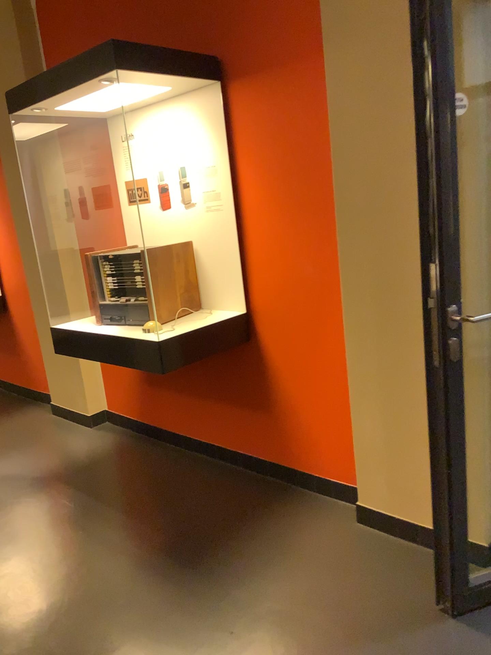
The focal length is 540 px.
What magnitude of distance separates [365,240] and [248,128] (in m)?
0.83

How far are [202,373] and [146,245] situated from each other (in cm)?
80

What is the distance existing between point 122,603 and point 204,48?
7.94ft

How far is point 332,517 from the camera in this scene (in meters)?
2.48

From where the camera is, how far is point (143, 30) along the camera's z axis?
2787 mm

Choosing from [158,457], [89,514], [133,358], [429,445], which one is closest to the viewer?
[429,445]

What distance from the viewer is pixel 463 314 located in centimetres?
194

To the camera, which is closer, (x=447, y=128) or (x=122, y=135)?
(x=447, y=128)

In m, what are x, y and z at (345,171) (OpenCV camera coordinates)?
(0.39, -0.57, 2.08)

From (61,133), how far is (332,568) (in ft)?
9.99

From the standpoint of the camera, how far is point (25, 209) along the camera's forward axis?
3816mm

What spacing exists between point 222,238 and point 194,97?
2.26 ft

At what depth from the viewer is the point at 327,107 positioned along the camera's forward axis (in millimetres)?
2045

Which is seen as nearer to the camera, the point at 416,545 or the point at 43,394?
the point at 416,545

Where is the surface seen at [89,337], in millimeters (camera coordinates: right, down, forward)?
(-759, 85, 2660)

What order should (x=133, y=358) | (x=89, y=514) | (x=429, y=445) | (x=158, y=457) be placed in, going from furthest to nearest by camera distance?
(x=158, y=457)
(x=89, y=514)
(x=133, y=358)
(x=429, y=445)

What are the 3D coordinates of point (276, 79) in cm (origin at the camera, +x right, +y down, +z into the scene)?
(14, -103, 232)

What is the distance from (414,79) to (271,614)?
1.80m

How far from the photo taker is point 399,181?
1935 millimetres

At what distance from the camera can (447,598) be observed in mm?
1863

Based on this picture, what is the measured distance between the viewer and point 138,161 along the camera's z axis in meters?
3.01

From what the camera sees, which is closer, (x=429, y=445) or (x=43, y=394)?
(x=429, y=445)

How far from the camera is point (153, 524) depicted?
256 cm
